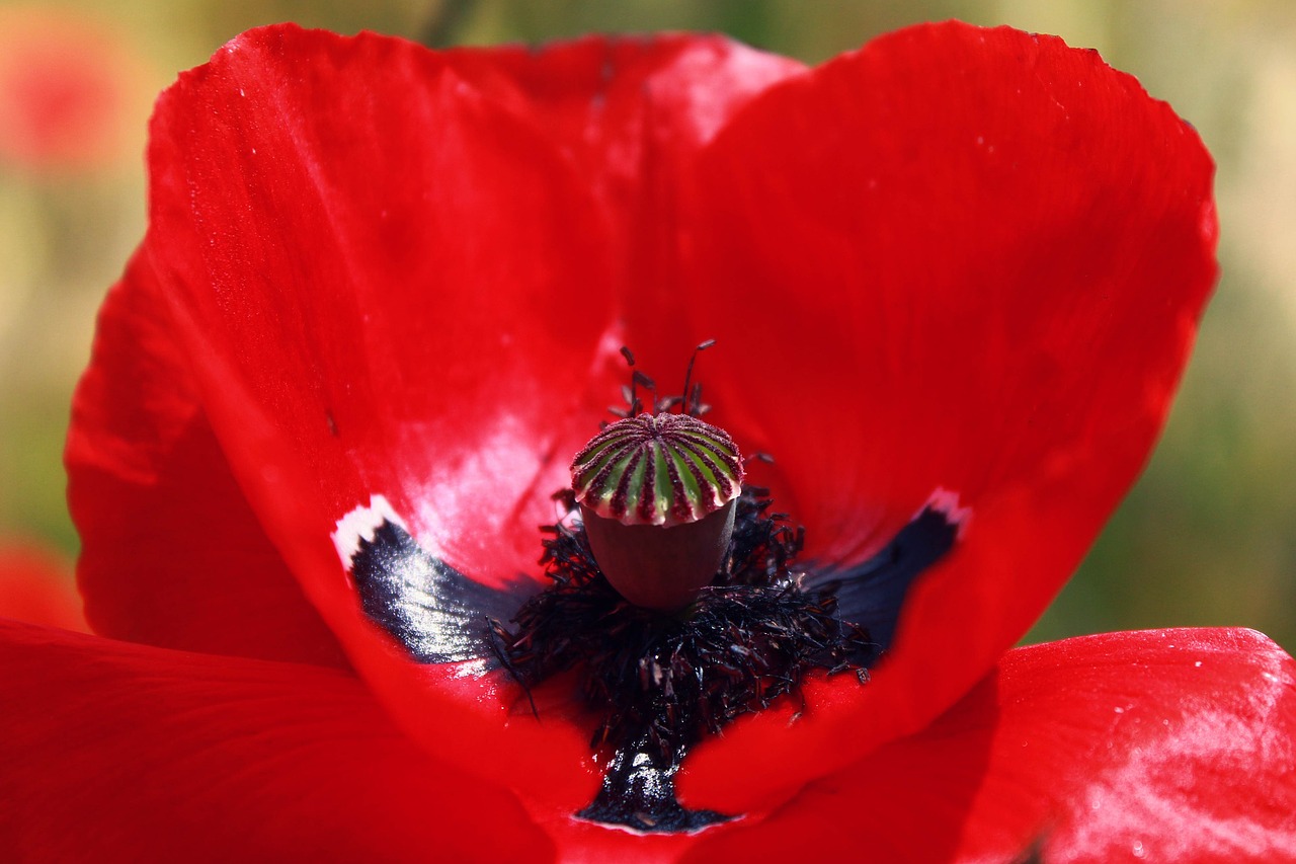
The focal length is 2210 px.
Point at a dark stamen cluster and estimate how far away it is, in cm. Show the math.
Location: (683, 645)
Opposite edges: (496, 652), (865, 632)
Size in pixels = √((865 − 496)² + (652 − 632)²) = 370 px
Actual size ≈ 3.1 cm
Distance from the camera = focal length × actual size ÷ size in pixels = 2210 × 3.1 ÷ 370 = 18.5 cm
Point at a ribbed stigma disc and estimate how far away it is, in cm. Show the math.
Location: (657, 470)
Opposite edges: (572, 476), (741, 465)
Size in pixels = √((741 − 572)² + (476 − 465)²) = 169 px
Actual size ≈ 1.4 cm
Distance from the camera = focal length × actual size ÷ size in pixels = 2210 × 1.4 ÷ 169 = 18.3 cm
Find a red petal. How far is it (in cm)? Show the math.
Location: (944, 335)
Opposite edges: (853, 757), (1008, 30)
Size in pixels = √((1008 − 853)² + (757 − 30)²) = 743 px
Actual size ≈ 6.3 cm
Distance from the camera = focal length × actual size ÷ size in pixels = 2210 × 6.3 ÷ 743 = 18.7 cm
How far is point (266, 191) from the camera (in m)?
0.176
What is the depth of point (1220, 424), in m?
0.241
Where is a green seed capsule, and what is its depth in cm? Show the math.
Location: (657, 504)
Opposite edges: (657, 609), (660, 414)
Size in pixels = √((660 − 657)² + (609 − 414)²) = 195 px
Actual size ≈ 1.6 cm
Distance from the camera = focal length × actual size ÷ size in pixels = 2210 × 1.6 ÷ 195 = 18.1 cm
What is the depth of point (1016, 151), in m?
0.183
